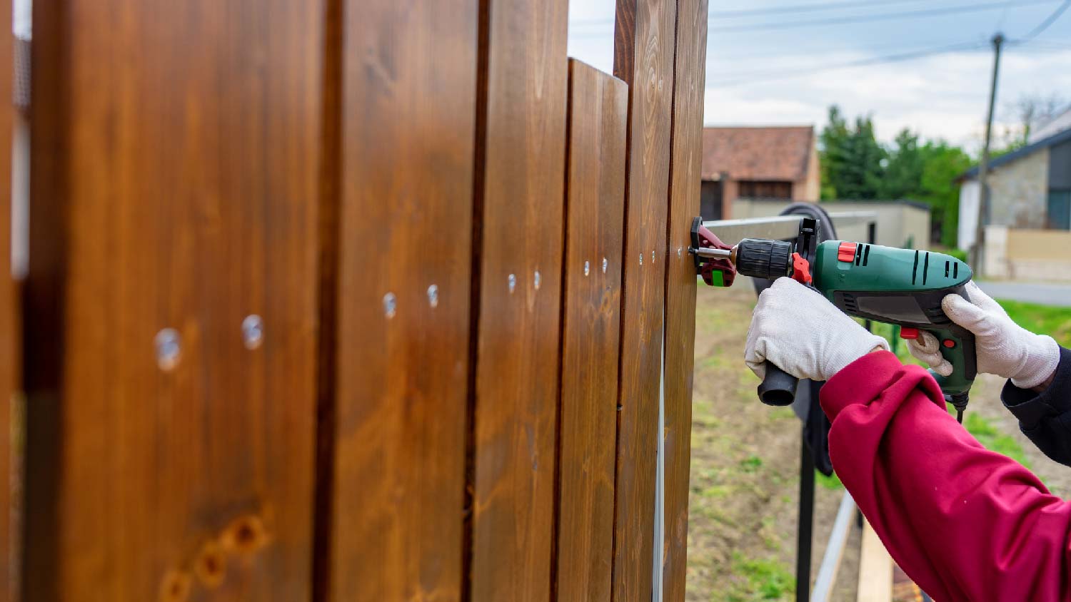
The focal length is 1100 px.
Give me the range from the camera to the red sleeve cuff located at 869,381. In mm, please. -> About 1067 millimetres.
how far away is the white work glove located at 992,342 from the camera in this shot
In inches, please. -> About 50.3 inches.
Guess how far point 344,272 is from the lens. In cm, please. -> About 69.4 centimetres.
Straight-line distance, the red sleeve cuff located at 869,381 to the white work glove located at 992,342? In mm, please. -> About 297 millimetres.
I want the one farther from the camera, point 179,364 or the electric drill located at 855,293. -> The electric drill located at 855,293.
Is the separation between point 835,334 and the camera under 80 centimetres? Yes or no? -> No.
